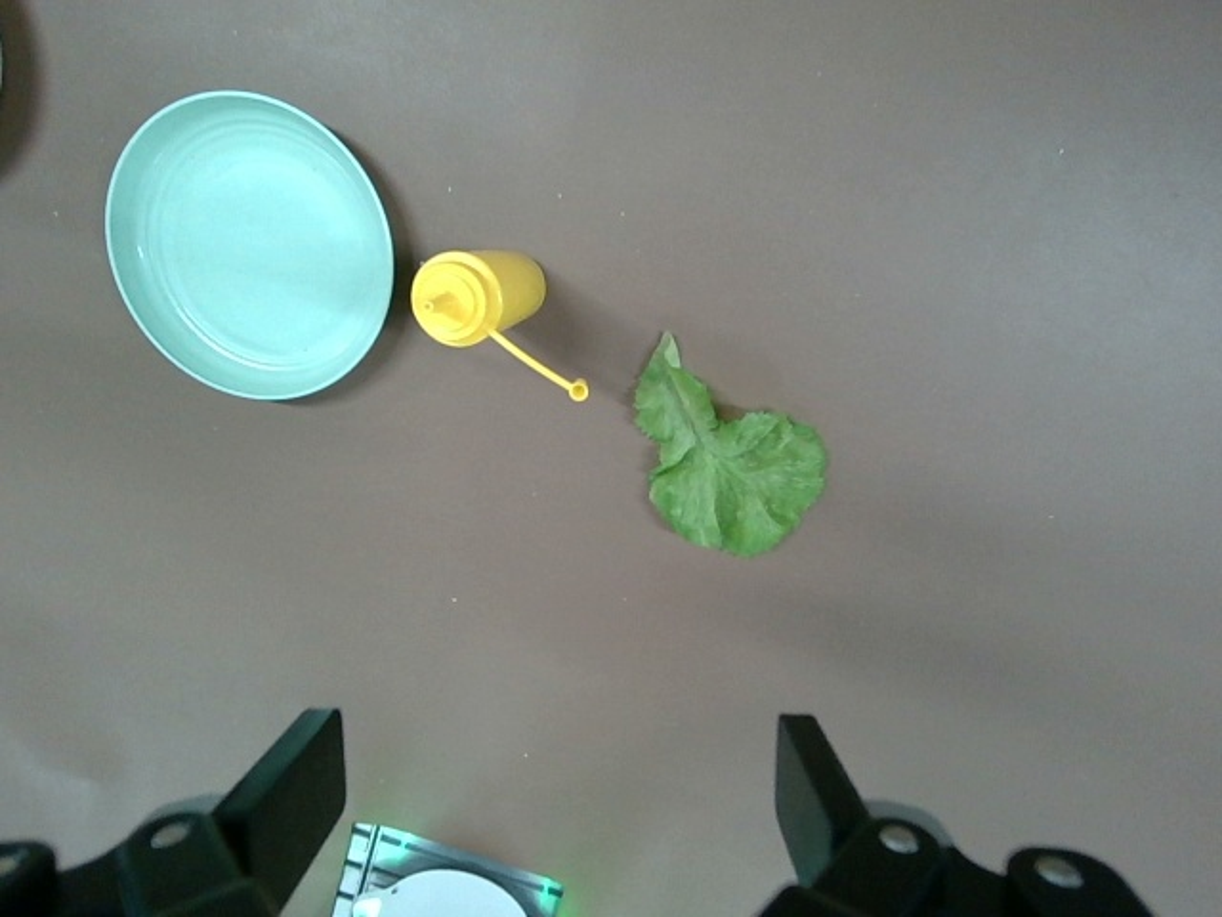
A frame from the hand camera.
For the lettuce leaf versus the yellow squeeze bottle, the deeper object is the lettuce leaf.
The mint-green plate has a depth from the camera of 509 millimetres.
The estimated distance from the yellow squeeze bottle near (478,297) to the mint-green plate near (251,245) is 245 millimetres.
